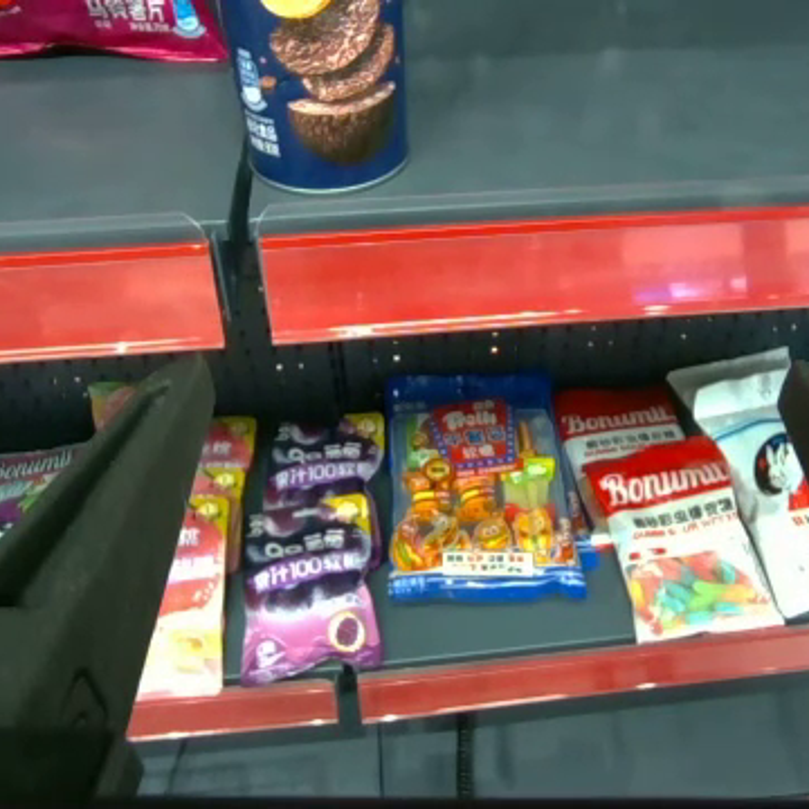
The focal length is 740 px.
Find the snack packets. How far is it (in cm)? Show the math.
Position in the image: (470, 486)
Endpoints: (394, 488), (565, 488)
Apparent size = 565 - 394 = 171 px
Real size ≈ 15.2 cm
Distance = focal length × real size / apparent size = 740 × 15.2 / 171 = 65.8 cm
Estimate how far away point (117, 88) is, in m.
0.359
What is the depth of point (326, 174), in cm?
27.9
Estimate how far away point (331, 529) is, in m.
0.654
